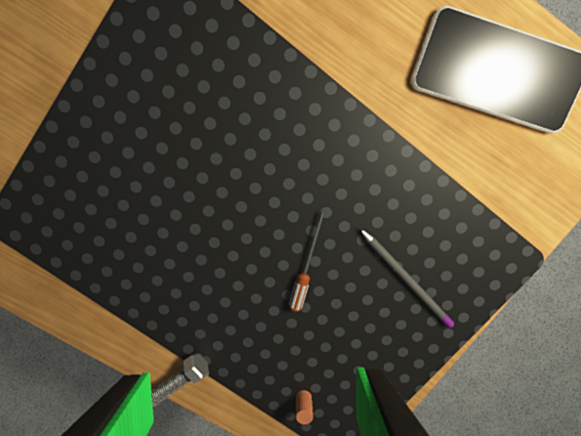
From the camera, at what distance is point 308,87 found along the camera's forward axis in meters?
0.312

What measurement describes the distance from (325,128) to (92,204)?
0.781ft

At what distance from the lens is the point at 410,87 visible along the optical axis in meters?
0.313

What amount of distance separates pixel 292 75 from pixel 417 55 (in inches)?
4.45

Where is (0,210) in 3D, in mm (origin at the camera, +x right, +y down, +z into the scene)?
(-285, -8, 338)

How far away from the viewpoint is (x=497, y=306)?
0.363 metres

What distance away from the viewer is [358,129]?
32.1 cm

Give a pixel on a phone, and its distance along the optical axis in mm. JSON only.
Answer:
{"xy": [499, 69], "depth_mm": 302}

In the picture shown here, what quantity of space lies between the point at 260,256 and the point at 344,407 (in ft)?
0.655

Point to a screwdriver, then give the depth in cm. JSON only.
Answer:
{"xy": [303, 278], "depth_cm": 34.2}

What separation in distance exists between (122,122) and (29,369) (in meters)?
1.276

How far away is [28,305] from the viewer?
0.364 metres

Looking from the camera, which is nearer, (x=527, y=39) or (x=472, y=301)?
(x=527, y=39)

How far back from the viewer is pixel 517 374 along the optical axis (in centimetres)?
118.6

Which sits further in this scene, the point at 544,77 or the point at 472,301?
the point at 472,301

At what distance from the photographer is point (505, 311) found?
3.708 ft

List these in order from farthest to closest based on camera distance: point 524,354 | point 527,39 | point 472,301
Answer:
point 524,354
point 472,301
point 527,39

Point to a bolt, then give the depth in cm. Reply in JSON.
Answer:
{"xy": [189, 372], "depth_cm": 35.3}

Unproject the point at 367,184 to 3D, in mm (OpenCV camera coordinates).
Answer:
(74, -33, 333)

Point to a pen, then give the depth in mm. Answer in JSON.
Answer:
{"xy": [407, 280], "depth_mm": 347}

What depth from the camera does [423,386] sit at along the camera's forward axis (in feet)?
1.272

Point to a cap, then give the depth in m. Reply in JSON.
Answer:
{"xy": [304, 408], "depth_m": 0.362}
